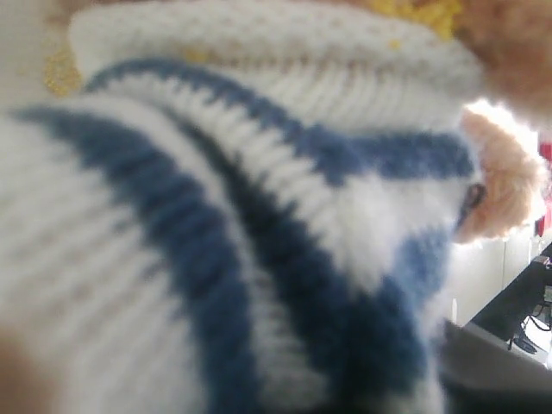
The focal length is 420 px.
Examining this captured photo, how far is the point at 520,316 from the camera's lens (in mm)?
1151

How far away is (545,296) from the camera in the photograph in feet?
3.56

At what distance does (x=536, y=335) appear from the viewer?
3.885 feet

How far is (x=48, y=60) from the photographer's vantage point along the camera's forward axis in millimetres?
172

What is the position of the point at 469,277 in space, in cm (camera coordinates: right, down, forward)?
(28.8, 13.2, 63.1)

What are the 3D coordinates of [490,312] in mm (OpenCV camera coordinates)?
(586, 339, 1164)

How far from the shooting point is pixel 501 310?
114.8 cm

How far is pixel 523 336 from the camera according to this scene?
1.21m

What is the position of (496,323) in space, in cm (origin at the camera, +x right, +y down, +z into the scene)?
(61.2, 37.3, 118.3)

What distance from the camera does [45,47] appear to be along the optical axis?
17.1 cm

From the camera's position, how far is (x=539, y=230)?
3.443 ft

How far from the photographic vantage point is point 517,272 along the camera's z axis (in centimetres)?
88.8
